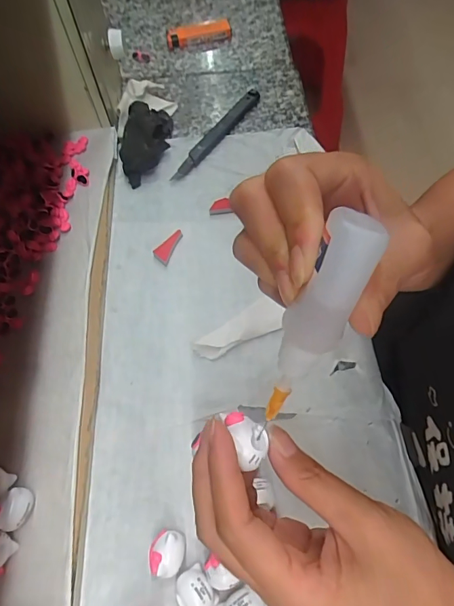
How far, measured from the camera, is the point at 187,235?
15.47 inches

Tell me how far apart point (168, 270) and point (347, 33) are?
4.362 feet

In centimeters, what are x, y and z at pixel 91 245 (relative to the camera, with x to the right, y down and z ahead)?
(-11.8, -5.0, 37.2)

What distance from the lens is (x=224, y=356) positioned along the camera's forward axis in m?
0.34

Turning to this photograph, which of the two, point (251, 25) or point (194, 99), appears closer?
point (194, 99)

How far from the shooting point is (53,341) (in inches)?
13.12

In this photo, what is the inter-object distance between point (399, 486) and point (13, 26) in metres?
0.48

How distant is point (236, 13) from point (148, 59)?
5.56 inches

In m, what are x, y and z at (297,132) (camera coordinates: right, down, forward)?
(0.074, -0.178, 0.447)

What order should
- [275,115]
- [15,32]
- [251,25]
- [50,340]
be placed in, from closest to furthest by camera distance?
[50,340] < [15,32] < [275,115] < [251,25]

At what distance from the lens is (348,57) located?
1408 mm

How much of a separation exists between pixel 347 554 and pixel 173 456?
0.541 feet

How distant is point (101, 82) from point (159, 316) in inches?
9.92

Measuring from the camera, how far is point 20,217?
1.221 feet

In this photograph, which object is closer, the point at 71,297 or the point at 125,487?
the point at 125,487

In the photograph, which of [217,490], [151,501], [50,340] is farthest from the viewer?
[50,340]

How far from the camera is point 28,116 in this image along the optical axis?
0.42 meters

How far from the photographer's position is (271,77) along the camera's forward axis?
49.7cm

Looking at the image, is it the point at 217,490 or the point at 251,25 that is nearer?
the point at 217,490

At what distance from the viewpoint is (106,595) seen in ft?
0.89

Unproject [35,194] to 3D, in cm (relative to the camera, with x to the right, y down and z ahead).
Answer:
(-17.1, -9.6, 38.2)

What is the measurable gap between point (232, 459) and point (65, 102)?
384mm

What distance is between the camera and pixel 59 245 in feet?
1.23
